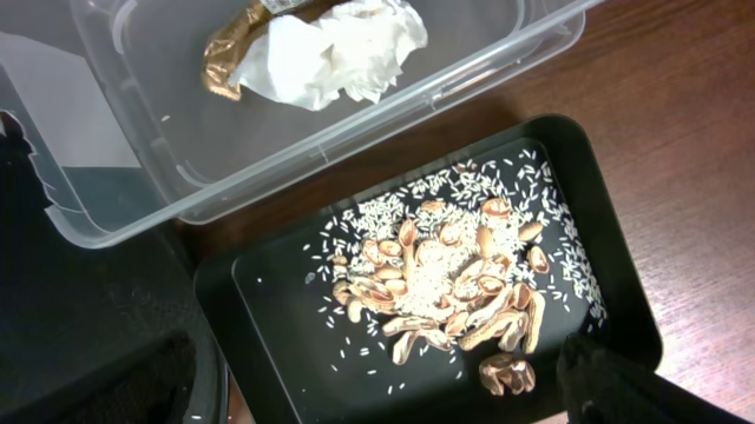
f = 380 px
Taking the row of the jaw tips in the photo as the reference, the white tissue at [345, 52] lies above it.
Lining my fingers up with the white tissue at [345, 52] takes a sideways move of 0.017 m to the left.
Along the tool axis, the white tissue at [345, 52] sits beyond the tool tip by 0.158 m.
